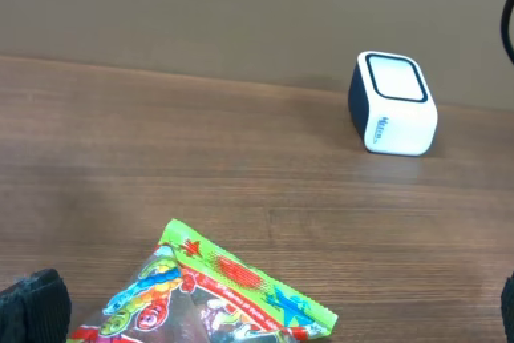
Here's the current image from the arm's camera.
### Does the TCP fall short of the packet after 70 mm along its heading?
Yep

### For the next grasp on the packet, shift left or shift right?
left

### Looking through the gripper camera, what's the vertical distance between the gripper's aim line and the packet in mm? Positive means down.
+143

